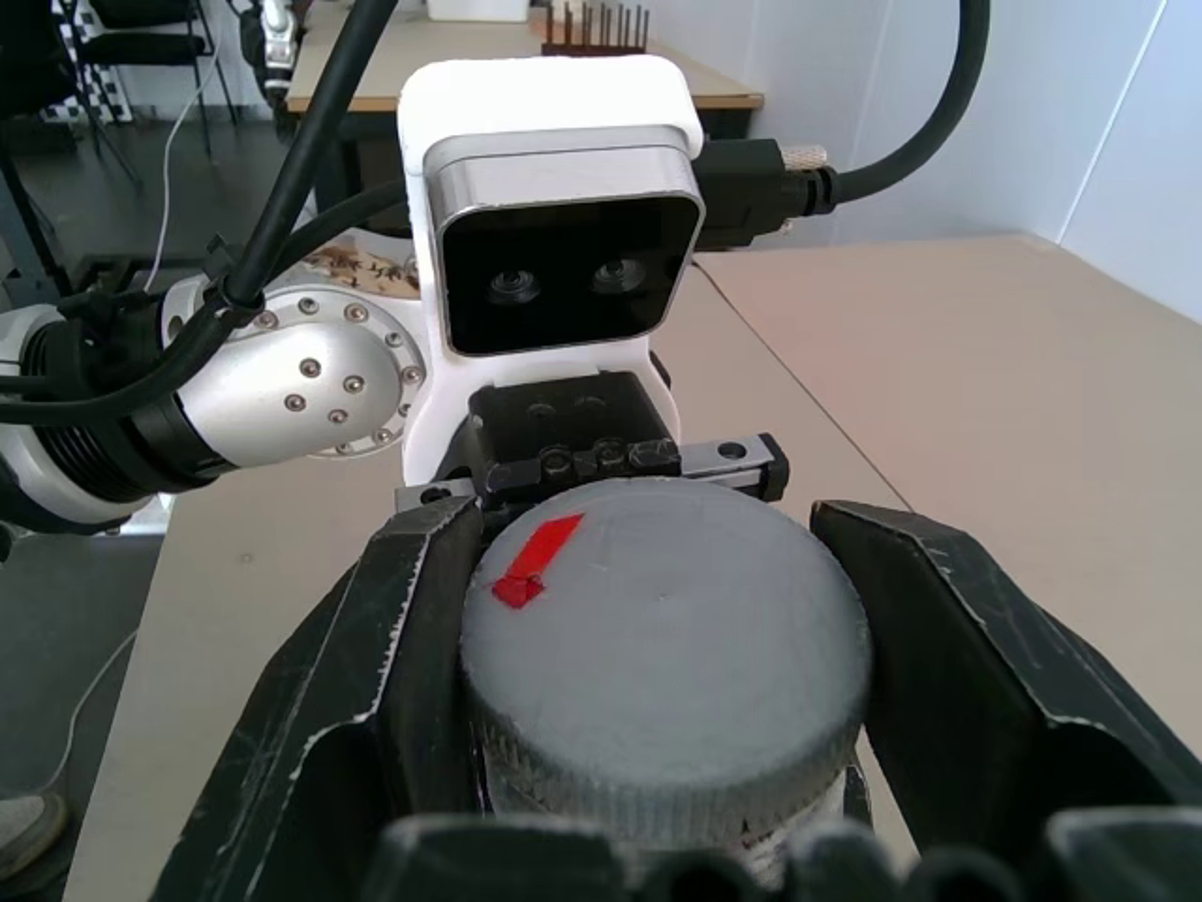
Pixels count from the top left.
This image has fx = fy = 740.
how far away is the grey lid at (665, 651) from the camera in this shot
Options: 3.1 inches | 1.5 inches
3.1 inches

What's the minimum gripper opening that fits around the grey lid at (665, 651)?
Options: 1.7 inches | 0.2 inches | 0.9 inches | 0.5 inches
1.7 inches

